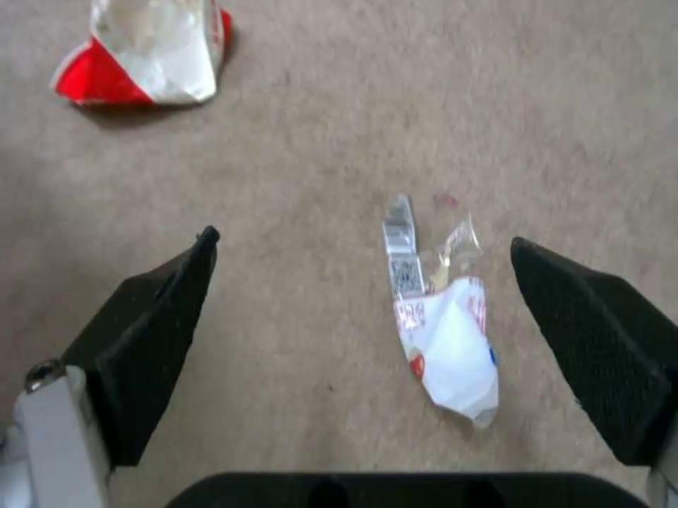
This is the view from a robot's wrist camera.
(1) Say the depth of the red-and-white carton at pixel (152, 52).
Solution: approximately 27.6 cm
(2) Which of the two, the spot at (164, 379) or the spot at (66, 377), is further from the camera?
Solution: the spot at (164, 379)
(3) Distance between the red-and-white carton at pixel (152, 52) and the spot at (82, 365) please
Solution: approximately 26.7 cm
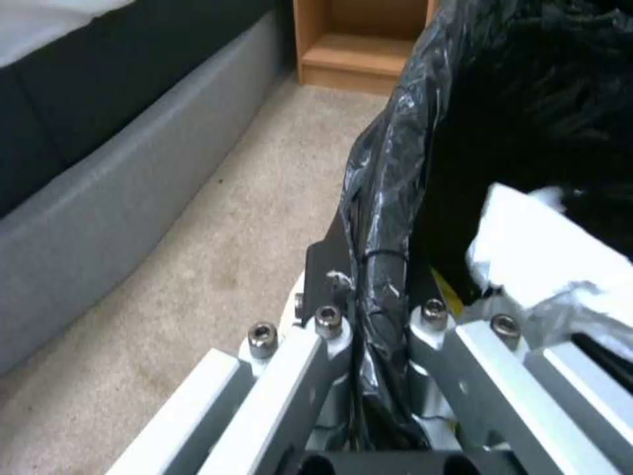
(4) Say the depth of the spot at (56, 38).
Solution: approximately 41.8 cm
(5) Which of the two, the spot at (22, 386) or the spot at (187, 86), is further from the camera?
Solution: the spot at (187, 86)
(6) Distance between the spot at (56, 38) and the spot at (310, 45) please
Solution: approximately 74.0 cm
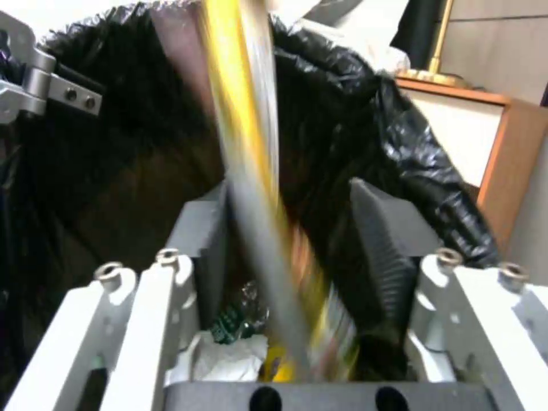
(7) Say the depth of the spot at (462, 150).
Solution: approximately 66.4 cm
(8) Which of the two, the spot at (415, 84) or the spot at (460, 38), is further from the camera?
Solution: the spot at (460, 38)
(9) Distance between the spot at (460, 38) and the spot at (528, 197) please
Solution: approximately 42.6 cm
